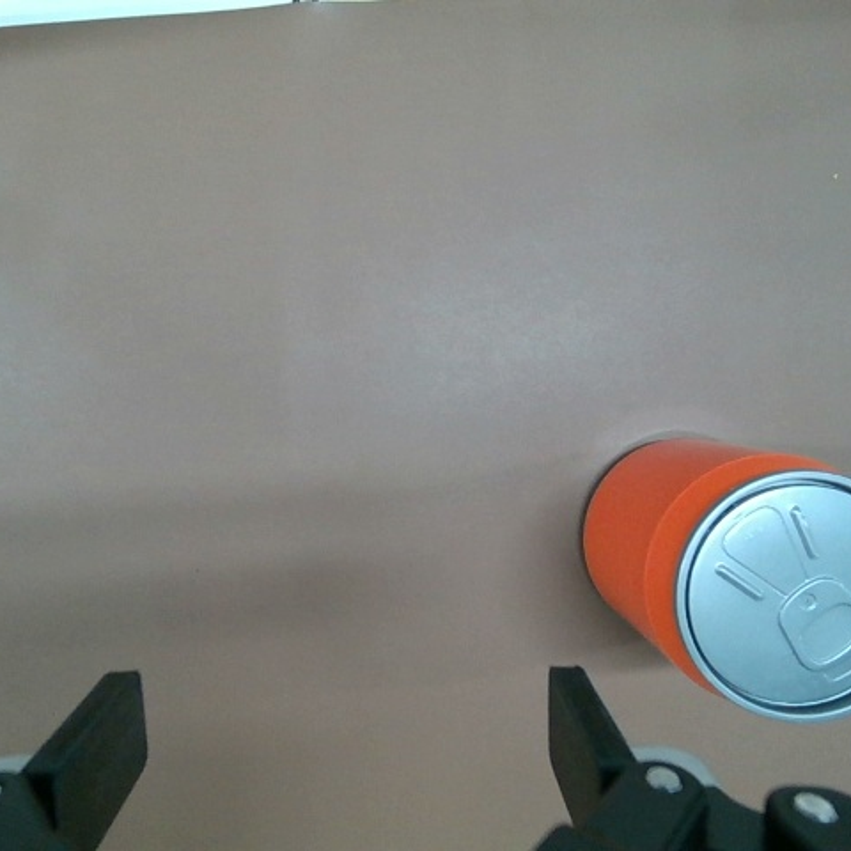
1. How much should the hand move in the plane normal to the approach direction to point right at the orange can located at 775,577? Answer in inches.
right 10.3, then down 2.7
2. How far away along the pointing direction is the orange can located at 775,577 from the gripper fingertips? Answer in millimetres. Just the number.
271
